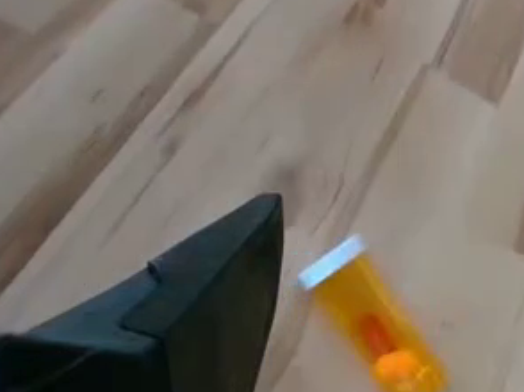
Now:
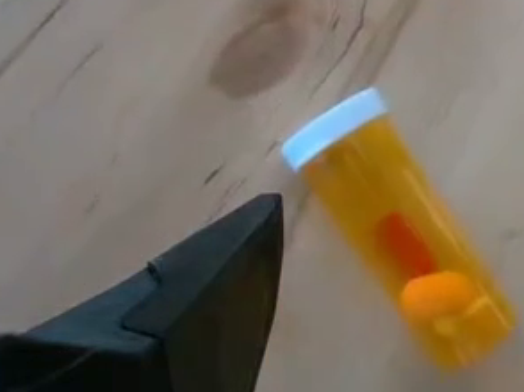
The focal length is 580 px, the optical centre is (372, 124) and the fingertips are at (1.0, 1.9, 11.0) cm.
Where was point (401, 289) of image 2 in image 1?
[374, 363]
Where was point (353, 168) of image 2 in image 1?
[344, 288]
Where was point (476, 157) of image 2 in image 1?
[422, 272]
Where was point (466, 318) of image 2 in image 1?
[416, 380]
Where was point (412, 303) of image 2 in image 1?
[380, 373]
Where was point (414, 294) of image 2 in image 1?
[382, 366]
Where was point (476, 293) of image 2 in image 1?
[422, 363]
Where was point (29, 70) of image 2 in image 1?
[131, 229]
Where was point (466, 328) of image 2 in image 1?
[416, 388]
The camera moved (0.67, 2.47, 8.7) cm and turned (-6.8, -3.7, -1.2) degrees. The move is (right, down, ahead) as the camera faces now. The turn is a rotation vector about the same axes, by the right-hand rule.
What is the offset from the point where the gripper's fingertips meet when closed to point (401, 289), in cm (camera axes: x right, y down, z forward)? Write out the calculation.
Match in image 1: (374, 363)
Lens distortion: small
With the camera's turn undone = (374, 363) rotated by (6.8, 3.7, 1.2) degrees = (407, 287)
Shift in x = 407 − 401 = 6 px, too small to triangulate
Depth by eye ≈ 13.9 cm
Right of the camera = (x − centre x) × depth / focal length = (401 − 372) × 13.9 / 580 = 0.7 cm
Down from the camera = (y − centre y) × depth / focal length = (289 − 124) × 13.9 / 580 = 4.0 cm
Offset = (right, down, depth) − fingertips = (0.7, 4.0, 13.9) − (1.0, 1.9, 11.0) = (-0.3, 2.1, 2.9) cm
Would closing now pinch that exact spot? no
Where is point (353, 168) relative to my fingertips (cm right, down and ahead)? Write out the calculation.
Match in image 1: (344, 288)
Lens distortion: small
With the camera's turn undone = (344, 288) rotated by (6.8, 3.7, 1.2) degrees = (379, 215)
Shift in y = 215 − 168 = 47 px
Pixels from centre = 215 − 124 = 91 px
Depth = (focal length × move down − pixels from centre × move ahead) / shift = (580 × 2.47 − 91 × 8.7) / 47 = (1432.6 − 791.7) / 47 = 640.9 / 47 = 13.6 cm
Right of the camera = (x − centre x) × depth / focal length = (353 − 372) × 13.6 / 580 = -0.4 cm
Down from the camera = (y − centre y) × depth / focal length = (168 − 124) × 13.6 / 580 = 1.0 cm
Offset = (right, down, depth) − fingertips = (-0.4, 1.0, 13.6) − (1.0, 1.9, 11.0) = (-1.4, -0.9, 2.6) cm
Would closing now pinch that exact spot? no
